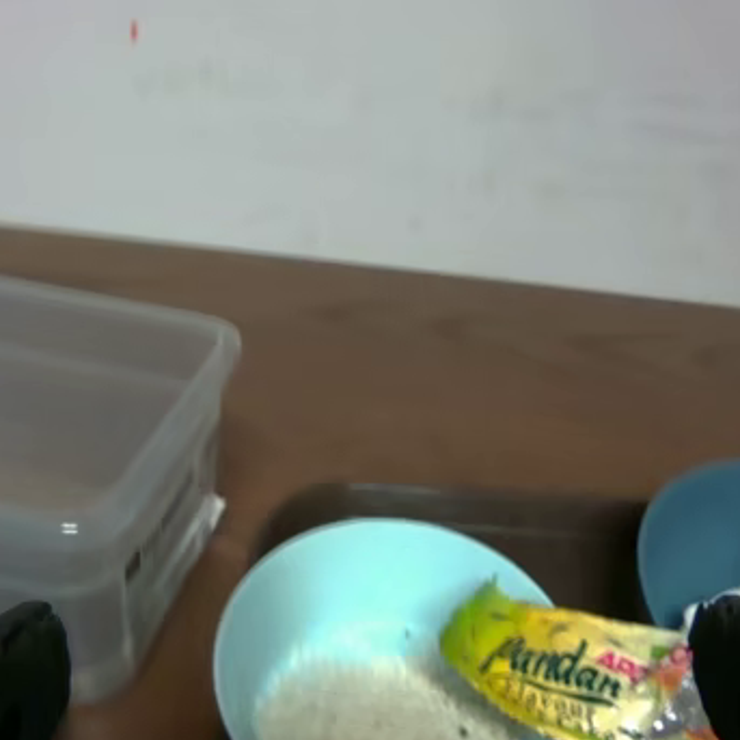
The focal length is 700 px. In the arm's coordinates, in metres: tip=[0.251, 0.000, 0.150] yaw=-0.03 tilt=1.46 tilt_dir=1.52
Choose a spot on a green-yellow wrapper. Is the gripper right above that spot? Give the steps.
Green-yellow wrapper: pixel (579, 672)
Going straight down, the gripper lands: below the image
Offset right in the image ≈ 0.076 m
Offset up in the image ≈ 0.069 m
Image right, in the arm's axes = (cos(yaw), sin(yaw)) = (cos(-0.03), sin(-0.03)) = (1.000, -0.030)
Image up, in the arm's axes = (-sin(yaw), cos(yaw)) = (0.030, 1.000)
Move = offset right × image right + offset up × image up = 0.076 × (1.000, -0.030) + 0.069 × (0.030, 1.000) = (0.078, 0.067) m
Target = tip + move = (0.251, 0.000) + (0.078, 0.067) = (0.329, 0.067) m
Length of the move = √(0.078² + 0.067²) = 0.103 m
Lined up (within 0.02 m)? 0.103 ≥ 0.02, so no
